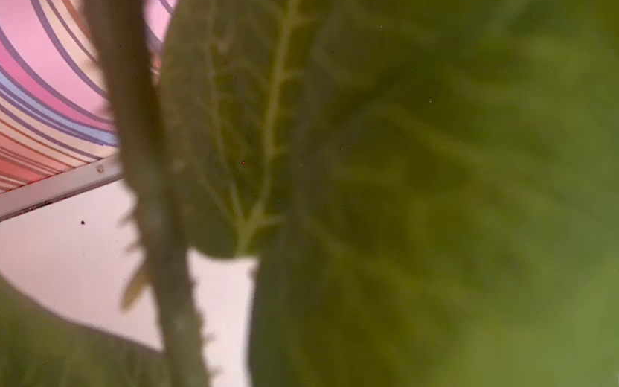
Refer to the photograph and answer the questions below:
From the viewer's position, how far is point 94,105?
0.392 m

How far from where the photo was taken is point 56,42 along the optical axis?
0.330 meters

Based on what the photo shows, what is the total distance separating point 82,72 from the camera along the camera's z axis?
1.190ft

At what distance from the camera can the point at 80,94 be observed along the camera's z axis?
37.6 cm

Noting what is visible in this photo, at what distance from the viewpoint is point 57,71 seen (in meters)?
0.349

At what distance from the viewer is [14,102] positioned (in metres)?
0.350
